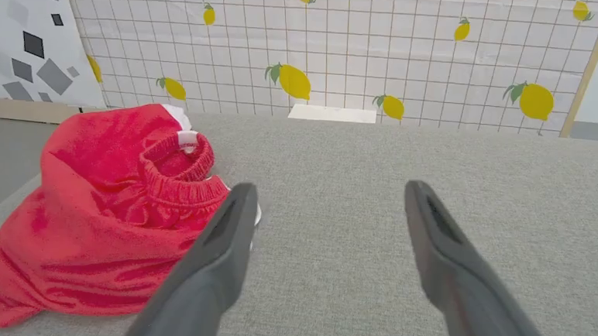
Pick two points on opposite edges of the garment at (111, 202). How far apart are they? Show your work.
Physical size ≈ 19.9 cm
Edges: (30, 316), (179, 109)
Size in pixels = √((179 − 30)² + (316 − 109)²) = 255 px
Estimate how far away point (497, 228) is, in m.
0.294
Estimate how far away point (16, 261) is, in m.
0.241
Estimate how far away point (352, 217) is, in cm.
30.5
